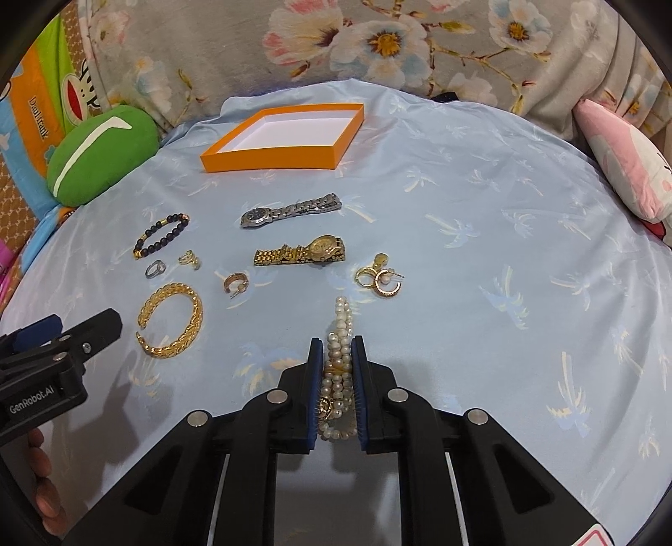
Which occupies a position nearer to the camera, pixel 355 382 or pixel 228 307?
pixel 355 382

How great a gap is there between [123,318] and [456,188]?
1.127 ft

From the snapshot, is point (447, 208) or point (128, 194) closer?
point (447, 208)

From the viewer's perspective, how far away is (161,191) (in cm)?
31.3

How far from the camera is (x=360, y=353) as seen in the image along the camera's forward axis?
0.316 ft

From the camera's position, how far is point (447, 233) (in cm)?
19.7

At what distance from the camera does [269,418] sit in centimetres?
6.3

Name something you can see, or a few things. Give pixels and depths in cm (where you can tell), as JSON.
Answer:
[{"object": "blue sheet", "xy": [483, 252], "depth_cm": 18.0}, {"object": "pearl bracelet", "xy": [338, 357]}, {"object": "orange box", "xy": [269, 162], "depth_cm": 29.4}]

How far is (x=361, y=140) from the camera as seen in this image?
339 mm

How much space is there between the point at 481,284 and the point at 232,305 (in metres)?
0.17

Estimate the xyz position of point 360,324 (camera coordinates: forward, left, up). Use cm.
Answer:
(14.7, -1.3, -2.4)

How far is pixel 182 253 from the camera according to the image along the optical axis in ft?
0.67

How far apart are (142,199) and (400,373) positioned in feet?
1.40

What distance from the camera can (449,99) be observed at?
453 mm

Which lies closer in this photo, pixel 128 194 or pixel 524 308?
pixel 524 308

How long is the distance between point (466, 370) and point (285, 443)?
10.5 centimetres

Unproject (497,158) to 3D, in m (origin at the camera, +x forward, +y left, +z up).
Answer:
(0.314, -0.246, 0.190)

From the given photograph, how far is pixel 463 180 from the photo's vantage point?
10.27 inches
